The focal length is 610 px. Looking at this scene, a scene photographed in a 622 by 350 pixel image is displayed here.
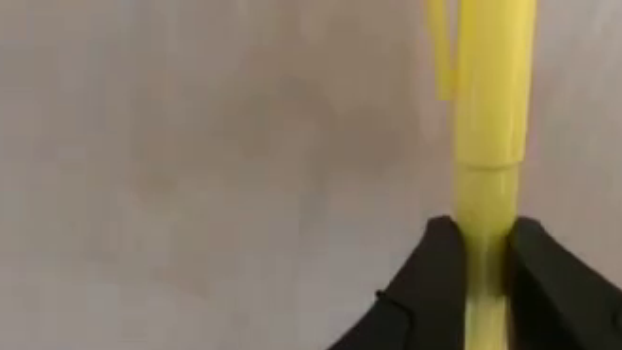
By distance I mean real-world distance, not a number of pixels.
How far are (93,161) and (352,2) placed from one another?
2.29 inches

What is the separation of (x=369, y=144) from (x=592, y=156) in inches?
2.02

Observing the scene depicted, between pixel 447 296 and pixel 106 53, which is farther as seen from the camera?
pixel 106 53

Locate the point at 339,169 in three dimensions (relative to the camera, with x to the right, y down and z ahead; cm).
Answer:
(0.6, -0.1, 12.8)

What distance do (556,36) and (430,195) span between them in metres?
0.044

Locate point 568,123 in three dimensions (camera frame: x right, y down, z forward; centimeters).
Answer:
(5.7, -1.1, 12.7)

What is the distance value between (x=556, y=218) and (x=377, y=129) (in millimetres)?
47

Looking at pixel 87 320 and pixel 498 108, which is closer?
pixel 498 108

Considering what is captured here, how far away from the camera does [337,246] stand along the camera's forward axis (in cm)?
13.3

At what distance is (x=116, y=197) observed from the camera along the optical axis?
0.418 feet

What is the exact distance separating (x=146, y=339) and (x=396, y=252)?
55 millimetres

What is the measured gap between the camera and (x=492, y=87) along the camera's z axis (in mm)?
86

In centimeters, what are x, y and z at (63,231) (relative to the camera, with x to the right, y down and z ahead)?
(-4.7, 1.1, 12.9)

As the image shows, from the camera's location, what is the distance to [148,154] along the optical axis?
0.125m

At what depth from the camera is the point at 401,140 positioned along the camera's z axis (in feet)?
0.416

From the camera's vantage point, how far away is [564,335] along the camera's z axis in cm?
6.3

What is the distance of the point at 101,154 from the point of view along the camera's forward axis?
0.125 meters

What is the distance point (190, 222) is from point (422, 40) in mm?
60

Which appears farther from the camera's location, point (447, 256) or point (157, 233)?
point (157, 233)

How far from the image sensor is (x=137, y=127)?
0.124 m

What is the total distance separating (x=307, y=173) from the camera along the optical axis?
128 mm
